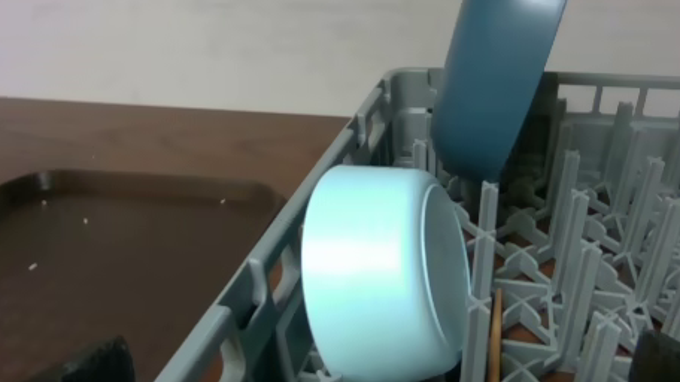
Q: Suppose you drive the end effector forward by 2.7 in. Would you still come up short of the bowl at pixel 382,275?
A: yes
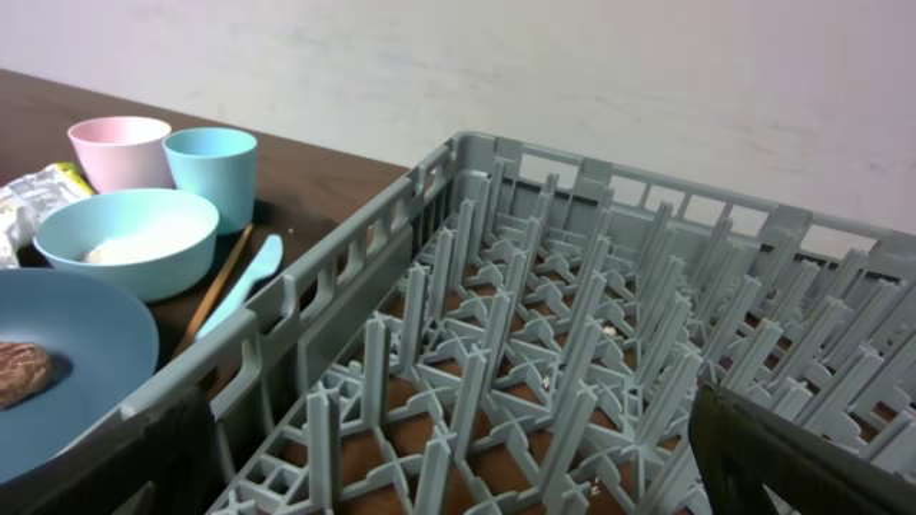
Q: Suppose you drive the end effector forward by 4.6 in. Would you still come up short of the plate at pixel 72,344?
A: yes
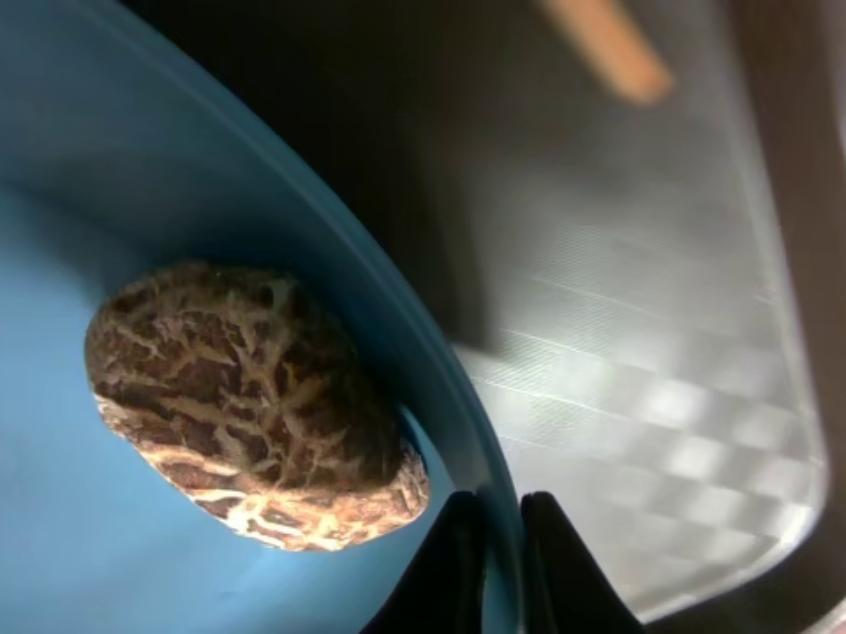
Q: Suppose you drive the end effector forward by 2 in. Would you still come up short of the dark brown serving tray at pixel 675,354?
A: no
